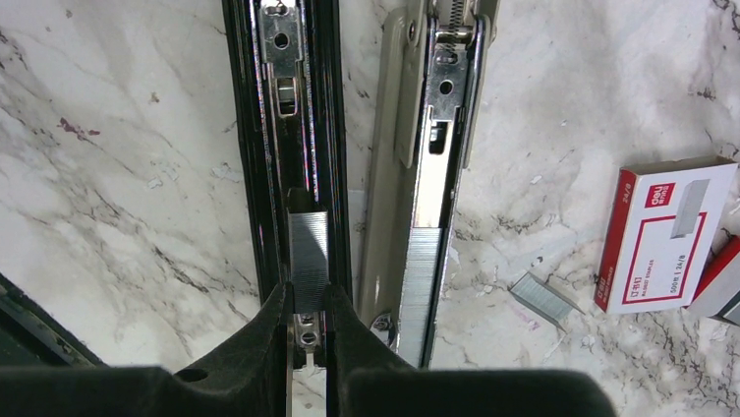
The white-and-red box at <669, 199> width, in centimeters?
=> About 4.3 centimeters.
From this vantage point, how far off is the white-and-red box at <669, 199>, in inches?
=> Roughly 6.7 inches.
